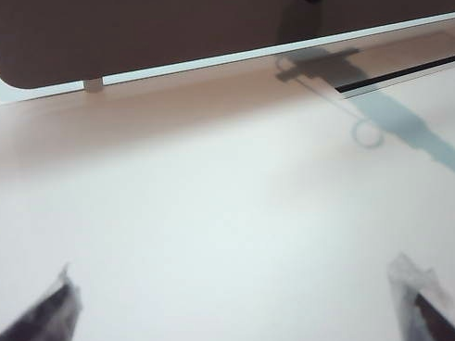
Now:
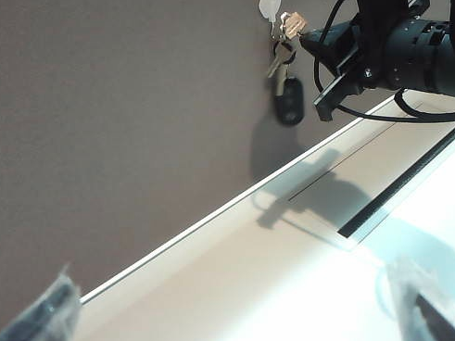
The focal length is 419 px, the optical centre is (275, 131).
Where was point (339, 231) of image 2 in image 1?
[336, 88]
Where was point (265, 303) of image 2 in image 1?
[266, 116]
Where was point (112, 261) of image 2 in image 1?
[164, 61]
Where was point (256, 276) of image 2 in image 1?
[264, 102]
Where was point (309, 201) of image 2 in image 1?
[318, 69]
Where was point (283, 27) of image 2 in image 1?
out of view
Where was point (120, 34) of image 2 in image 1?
out of view
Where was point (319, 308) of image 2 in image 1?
[305, 127]
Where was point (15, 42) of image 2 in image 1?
out of view
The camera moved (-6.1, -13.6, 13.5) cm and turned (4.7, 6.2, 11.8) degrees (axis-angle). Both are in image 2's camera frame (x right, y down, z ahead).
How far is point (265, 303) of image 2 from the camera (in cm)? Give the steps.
Same point in image 1: (266, 116)
Lens distortion: small
Without the rotation = (266, 116) rotated by (-4.7, -6.2, -11.8) degrees = (221, 157)
Disparity in y = 157 - 303 = -146 px
Pixels from centre = 157 - 131 = 26 px
Depth = (focal length · move down - pixels from centre · move ahead) / disparity = (419 · (-13.6) - 26 · 13.5) / (-146) = (-5698.4 - 351) / (-146) = -6049.4 / (-146) = 41.4 cm
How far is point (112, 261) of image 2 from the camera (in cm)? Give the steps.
Same point in image 1: (164, 61)
Lens distortion: small
Without the rotation = (164, 61) rotated by (-4.7, -6.2, -11.8) degrees = (106, 123)
Disparity in y = 123 - 261 = -138 px
Pixels from centre = 123 - 131 = -8 px
Depth = (focal length · move down - pixels from centre · move ahead) / disparity = (419 · (-13.6) - (-8) · 13.5) / (-138) = (-5698.4 - (-108)) / (-138) = -5590.4 / (-138) = 40.5 cm
